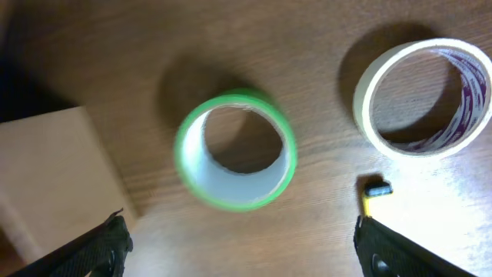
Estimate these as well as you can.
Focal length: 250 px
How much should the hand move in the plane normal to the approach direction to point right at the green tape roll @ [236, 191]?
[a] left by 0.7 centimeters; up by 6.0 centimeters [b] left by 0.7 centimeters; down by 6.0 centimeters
[b]
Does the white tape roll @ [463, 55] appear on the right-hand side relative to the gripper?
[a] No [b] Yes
[b]
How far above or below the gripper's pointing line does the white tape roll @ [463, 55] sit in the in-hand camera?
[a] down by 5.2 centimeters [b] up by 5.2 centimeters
[b]
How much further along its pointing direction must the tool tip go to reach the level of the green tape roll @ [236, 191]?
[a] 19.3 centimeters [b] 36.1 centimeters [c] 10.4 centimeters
[c]
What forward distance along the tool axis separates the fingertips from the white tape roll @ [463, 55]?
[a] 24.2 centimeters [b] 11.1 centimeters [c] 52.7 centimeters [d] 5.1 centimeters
[b]
